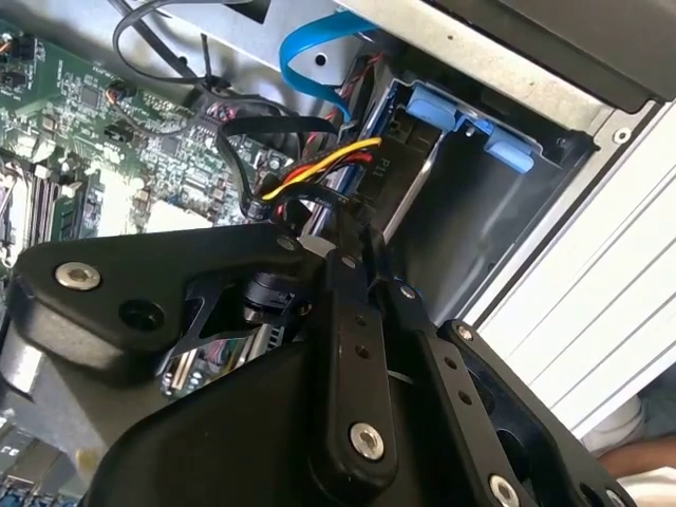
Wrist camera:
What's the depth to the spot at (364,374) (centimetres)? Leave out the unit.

7.7

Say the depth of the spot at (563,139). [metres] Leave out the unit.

0.145

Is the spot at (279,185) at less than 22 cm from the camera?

yep

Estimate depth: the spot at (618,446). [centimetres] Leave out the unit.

62.8

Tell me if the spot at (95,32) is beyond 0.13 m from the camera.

yep

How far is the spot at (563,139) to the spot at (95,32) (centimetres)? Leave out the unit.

29.3

